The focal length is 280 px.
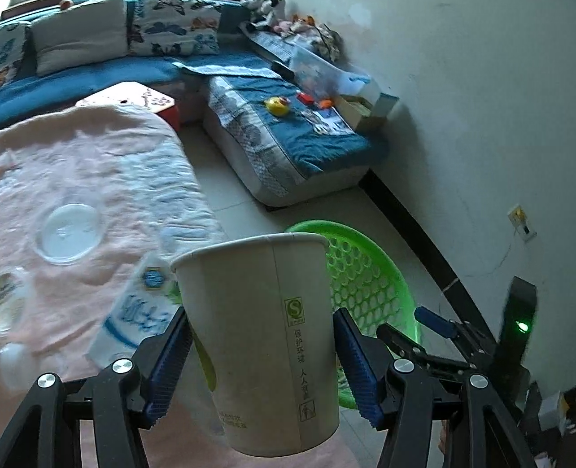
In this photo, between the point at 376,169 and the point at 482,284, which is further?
the point at 376,169

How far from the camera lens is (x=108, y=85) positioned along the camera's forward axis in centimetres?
94.5

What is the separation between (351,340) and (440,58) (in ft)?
5.029

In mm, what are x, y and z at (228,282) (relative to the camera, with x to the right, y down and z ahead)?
(-19, 16, 89)

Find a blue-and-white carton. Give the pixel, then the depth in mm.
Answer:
(132, 315), 177 mm

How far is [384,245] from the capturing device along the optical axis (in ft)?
4.730

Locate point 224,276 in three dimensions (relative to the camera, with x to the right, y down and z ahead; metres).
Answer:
(-0.021, 0.014, 0.089)

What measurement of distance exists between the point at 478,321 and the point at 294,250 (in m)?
1.667

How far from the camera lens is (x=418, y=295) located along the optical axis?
1313mm

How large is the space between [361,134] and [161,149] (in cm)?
120.7

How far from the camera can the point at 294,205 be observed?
1.348 meters

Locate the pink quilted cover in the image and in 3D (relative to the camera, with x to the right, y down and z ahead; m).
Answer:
(82,162), at (-0.270, -0.099, 0.285)

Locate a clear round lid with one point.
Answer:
(69, 232)

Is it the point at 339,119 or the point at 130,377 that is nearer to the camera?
the point at 130,377

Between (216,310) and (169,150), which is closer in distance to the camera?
(216,310)

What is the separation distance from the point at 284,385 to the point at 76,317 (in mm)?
216

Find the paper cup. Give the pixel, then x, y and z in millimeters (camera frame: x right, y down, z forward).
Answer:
[262, 342], at (-8, 35, 86)

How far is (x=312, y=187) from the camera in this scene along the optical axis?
126.5 centimetres

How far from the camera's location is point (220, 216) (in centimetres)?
115.7

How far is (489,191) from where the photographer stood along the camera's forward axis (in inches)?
43.00

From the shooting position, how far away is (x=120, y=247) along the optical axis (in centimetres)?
24.6
